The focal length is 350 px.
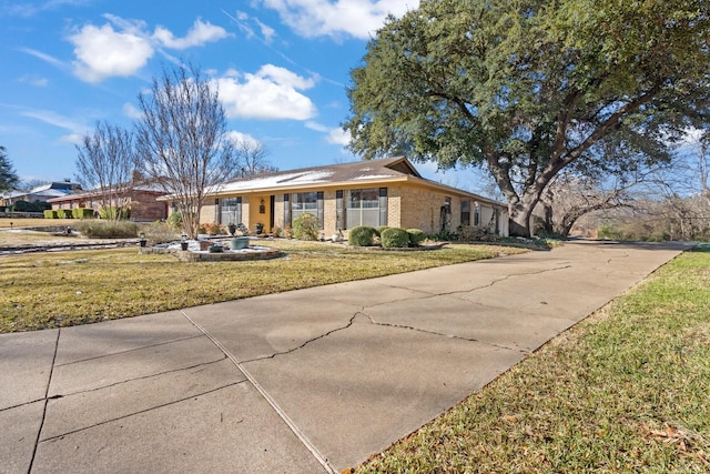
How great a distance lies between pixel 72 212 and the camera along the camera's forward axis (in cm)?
3275

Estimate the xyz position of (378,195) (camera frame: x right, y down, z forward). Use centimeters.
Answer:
(107, -184, 1555)

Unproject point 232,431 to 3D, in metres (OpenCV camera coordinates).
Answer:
(-0.68, 1.07, 1.92)

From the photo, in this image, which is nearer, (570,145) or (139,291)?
(139,291)

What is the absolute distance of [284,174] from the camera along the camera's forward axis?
21984 mm

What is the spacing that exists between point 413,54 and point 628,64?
861 centimetres

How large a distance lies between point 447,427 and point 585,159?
2452cm

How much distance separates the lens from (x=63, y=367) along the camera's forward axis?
8.87 ft

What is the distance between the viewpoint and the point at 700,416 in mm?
2049

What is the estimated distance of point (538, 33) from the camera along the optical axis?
13320 millimetres

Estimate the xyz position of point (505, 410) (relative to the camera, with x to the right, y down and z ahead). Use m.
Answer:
(0.93, 1.07, 2.14)

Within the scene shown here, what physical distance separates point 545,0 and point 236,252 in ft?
49.4

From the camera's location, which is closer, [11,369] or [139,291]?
[11,369]

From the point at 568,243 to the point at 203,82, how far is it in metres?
19.2

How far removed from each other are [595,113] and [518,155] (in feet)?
14.6

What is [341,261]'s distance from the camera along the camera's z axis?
893 centimetres

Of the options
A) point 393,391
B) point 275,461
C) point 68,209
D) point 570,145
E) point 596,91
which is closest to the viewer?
point 275,461

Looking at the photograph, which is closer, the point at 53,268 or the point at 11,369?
the point at 11,369

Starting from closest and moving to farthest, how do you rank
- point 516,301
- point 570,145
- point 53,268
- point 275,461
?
point 275,461 < point 516,301 < point 53,268 < point 570,145

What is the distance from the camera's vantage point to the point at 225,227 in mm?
20469

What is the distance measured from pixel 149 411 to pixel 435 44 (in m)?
17.4

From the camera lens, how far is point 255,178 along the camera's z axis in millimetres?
23328

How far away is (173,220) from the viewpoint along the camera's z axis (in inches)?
766
